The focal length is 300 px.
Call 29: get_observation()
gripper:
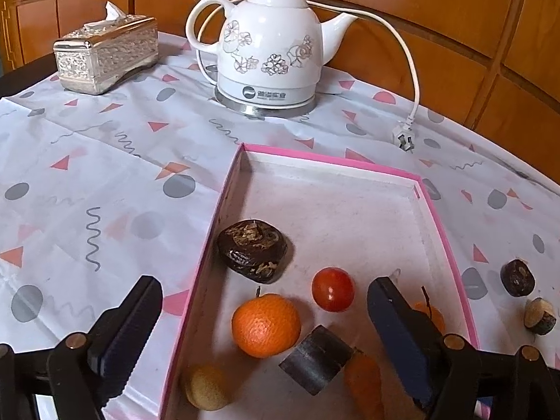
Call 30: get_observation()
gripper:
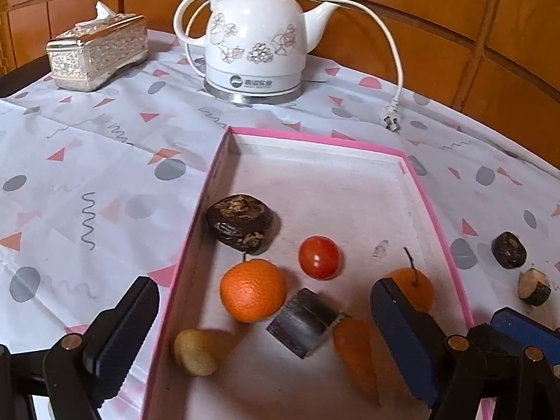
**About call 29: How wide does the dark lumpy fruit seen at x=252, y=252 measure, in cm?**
That'd be about 4.8 cm.

